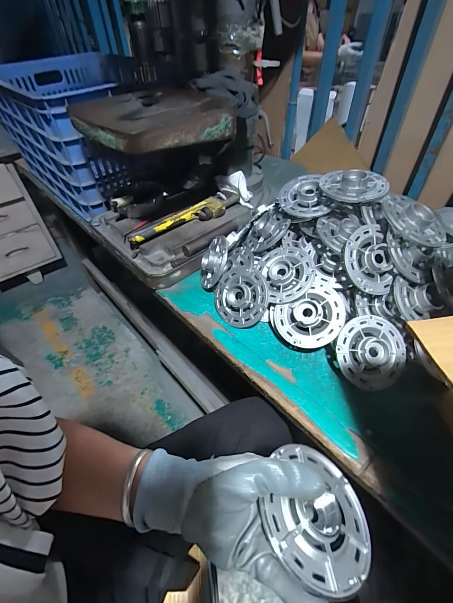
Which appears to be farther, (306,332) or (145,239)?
(145,239)

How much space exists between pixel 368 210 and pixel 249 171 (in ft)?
1.253

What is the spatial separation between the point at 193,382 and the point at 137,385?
35.9cm

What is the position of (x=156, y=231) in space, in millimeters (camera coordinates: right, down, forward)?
(-155, -156, 637)

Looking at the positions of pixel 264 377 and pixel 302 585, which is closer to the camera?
pixel 302 585

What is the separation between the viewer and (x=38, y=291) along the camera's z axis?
167.1 cm

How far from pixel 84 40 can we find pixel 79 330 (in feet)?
6.598

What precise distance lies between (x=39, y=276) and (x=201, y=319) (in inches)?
61.42

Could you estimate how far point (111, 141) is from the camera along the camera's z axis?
473mm

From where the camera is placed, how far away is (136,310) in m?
1.193

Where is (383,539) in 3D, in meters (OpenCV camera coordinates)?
(0.353, 0.535, 0.661)

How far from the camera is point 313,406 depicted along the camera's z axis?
0.427 metres

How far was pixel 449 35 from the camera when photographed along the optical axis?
0.640m

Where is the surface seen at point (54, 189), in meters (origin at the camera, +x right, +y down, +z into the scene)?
(-0.574, -0.374, 0.947)

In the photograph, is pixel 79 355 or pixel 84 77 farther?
pixel 79 355

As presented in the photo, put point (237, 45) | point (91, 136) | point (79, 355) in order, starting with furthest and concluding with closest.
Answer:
point (79, 355) > point (237, 45) > point (91, 136)

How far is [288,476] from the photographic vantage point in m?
0.252

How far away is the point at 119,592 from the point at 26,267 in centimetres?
161.2

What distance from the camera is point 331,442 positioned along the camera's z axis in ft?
1.296

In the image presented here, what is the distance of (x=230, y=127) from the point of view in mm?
559

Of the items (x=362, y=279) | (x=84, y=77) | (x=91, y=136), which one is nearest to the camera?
(x=362, y=279)

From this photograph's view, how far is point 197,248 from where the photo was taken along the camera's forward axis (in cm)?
62.3

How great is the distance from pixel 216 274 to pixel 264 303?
120 mm
